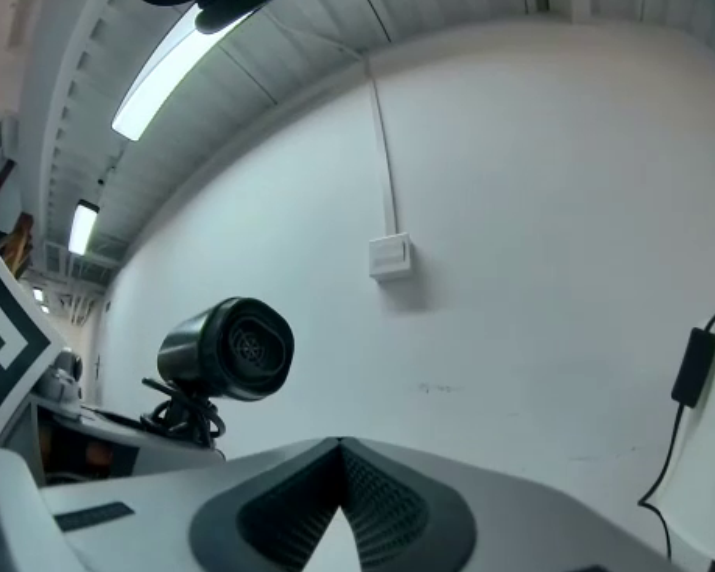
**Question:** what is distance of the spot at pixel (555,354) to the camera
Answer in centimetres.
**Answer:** 33.1

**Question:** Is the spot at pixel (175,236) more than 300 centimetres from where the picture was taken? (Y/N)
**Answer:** N.

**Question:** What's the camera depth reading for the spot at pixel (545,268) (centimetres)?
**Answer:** 37.9

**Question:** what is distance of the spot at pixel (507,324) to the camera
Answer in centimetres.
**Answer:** 38.4

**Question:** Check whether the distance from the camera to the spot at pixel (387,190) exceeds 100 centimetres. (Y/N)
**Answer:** N.

